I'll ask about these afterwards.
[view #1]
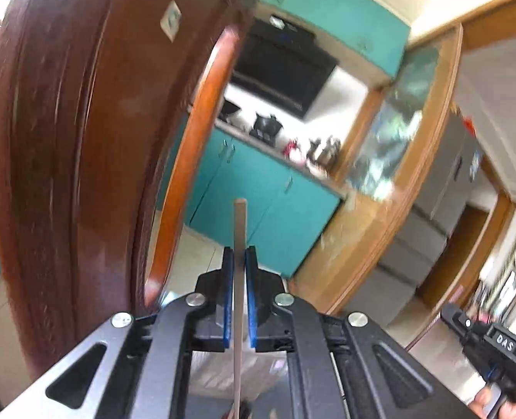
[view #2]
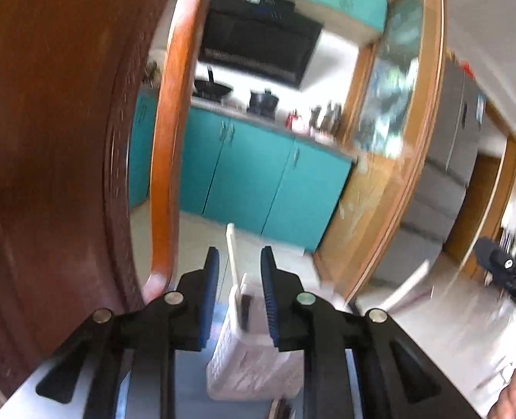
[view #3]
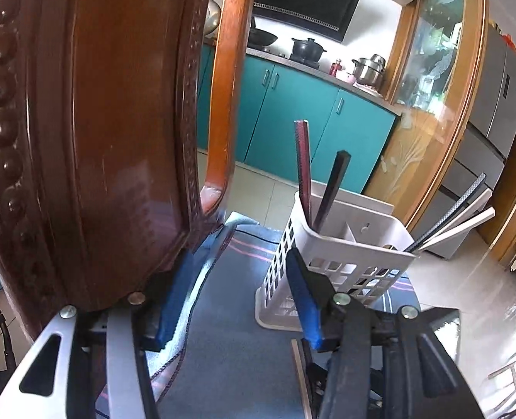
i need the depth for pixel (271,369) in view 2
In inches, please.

9.0 in.

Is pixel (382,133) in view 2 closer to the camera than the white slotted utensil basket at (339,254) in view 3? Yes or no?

No.

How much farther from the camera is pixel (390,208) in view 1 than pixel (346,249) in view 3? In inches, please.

34.6 in.

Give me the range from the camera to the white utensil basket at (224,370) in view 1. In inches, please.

10.0 in.

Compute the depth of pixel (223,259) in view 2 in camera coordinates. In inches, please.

51.8 in.

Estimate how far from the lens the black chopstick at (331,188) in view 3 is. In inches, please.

6.0 in.

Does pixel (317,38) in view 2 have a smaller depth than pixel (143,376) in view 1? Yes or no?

No.

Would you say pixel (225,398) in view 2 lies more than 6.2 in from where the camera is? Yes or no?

Yes.

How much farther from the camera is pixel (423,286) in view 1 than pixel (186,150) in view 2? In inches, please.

67.5 in.

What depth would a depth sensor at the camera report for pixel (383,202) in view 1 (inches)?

45.4 in.

